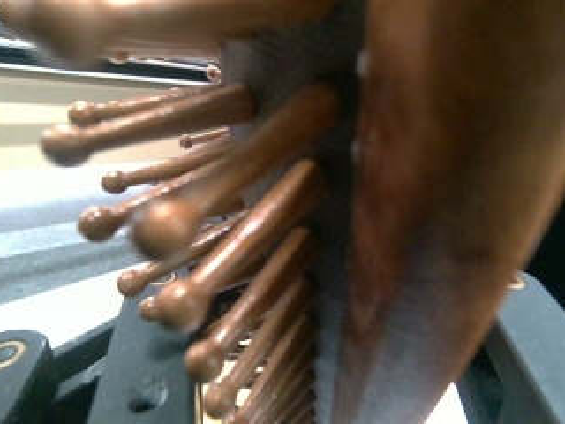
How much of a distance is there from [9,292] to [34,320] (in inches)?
42.41

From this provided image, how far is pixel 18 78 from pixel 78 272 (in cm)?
69.1

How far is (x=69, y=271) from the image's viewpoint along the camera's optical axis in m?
1.388

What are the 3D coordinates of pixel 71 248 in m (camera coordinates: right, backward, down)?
(-0.853, -1.515, 0.146)

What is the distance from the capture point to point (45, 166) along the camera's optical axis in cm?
137.9

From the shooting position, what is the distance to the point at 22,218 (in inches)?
57.55

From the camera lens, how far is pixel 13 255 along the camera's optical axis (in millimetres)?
1390

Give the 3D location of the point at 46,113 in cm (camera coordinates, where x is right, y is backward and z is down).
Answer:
(-82.2, -130.1, -34.2)

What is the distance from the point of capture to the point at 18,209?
1439 millimetres

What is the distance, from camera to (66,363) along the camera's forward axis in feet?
0.213

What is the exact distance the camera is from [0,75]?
1160 millimetres

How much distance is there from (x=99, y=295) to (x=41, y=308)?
5.9cm

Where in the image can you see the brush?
(445,177)

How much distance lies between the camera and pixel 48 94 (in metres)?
1.278

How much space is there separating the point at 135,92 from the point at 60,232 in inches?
26.09
